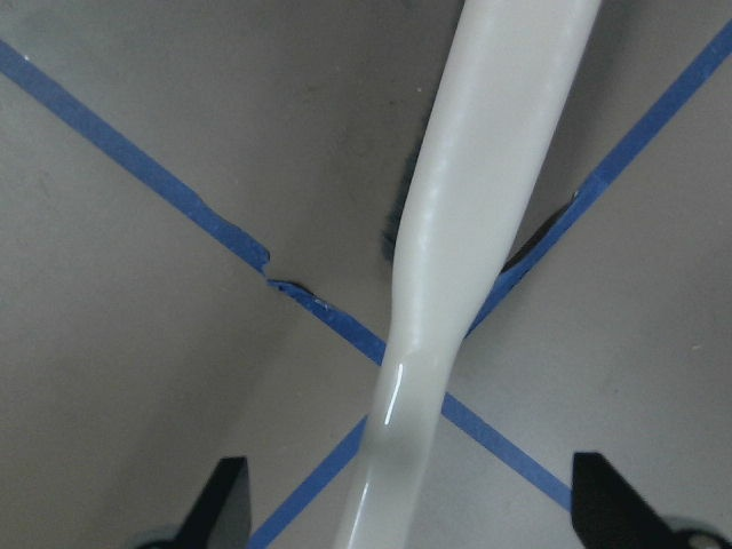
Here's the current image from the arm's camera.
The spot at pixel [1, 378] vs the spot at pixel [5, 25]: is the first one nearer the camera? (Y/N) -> N
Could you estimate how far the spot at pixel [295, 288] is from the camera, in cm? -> 22.4 centimeters
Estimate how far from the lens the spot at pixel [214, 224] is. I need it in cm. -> 21.5 centimeters
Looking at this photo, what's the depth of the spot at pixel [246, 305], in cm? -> 22.5 centimeters
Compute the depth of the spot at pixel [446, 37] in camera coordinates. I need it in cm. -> 20.3 centimeters
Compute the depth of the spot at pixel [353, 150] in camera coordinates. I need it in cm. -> 21.2 centimeters
